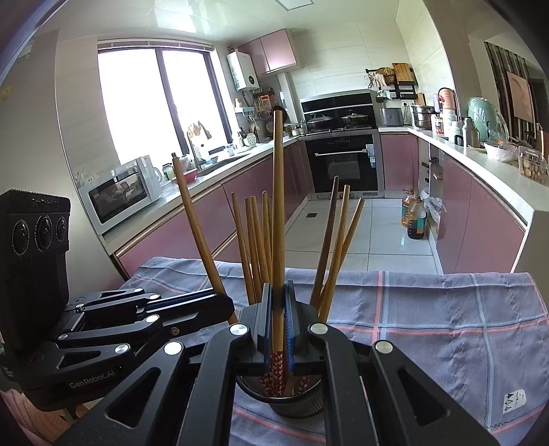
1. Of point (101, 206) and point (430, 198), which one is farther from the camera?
Point (430, 198)
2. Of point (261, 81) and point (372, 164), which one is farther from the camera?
Point (261, 81)
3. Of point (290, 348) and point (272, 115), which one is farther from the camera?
Point (272, 115)
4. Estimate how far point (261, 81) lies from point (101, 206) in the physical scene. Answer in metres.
About 2.57 m
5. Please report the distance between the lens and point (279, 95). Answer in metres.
About 2.37 m
